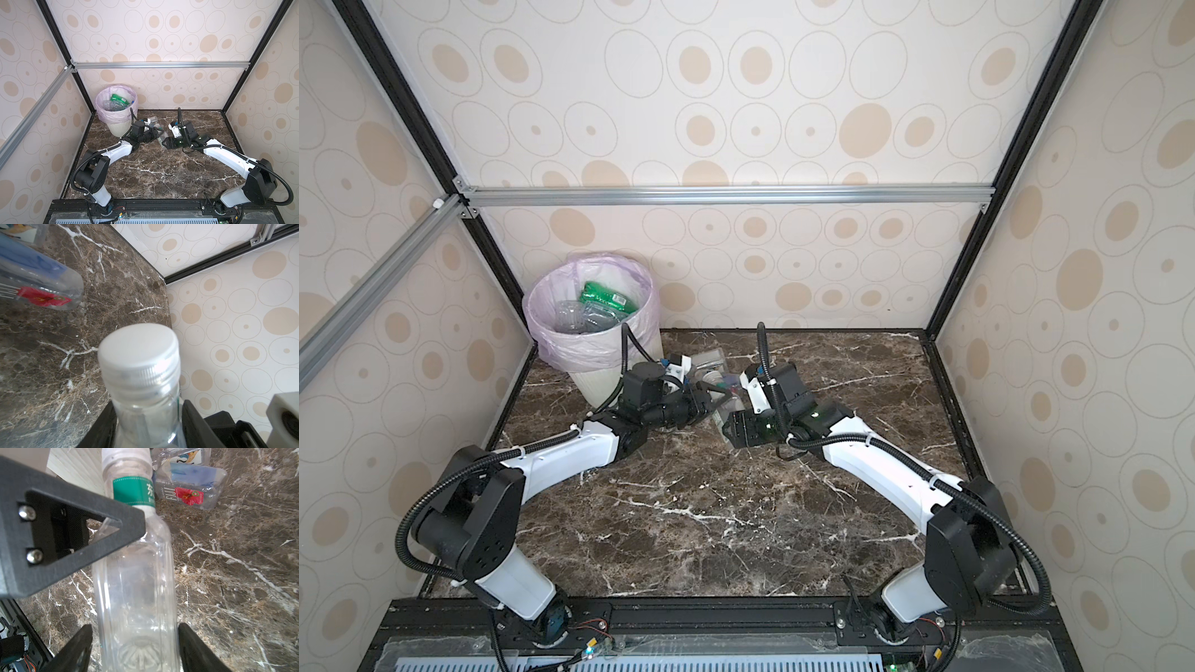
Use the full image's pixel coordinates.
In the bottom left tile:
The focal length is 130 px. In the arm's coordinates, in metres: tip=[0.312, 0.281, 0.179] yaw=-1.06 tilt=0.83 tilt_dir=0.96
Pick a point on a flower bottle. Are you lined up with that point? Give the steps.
Flower bottle: pixel (188, 492)
Going straight down, the gripper lands at: (170, 607)
Gap right in the picture ≈ 0.054 m
Gap up in the picture ≈ 0.186 m
Picture right, in the arm's axes = (cos(yaw), sin(yaw)) = (cos(-1.06), sin(-1.06)) = (0.489, -0.872)
Picture up, in the arm's axes = (-sin(yaw), cos(yaw)) = (0.872, 0.489)
Move = gap right × picture right + gap up × picture up = 0.054 × (0.489, -0.872) + 0.186 × (0.872, 0.489) = (0.189, 0.044) m
Target = tip + move = (0.312, 0.281) + (0.189, 0.044) = (0.501, 0.325) m
Distance to move = √(0.189² + 0.044²) = 0.194 m
Lined up (within 0.02 m)? 0.194 ≥ 0.02, so no
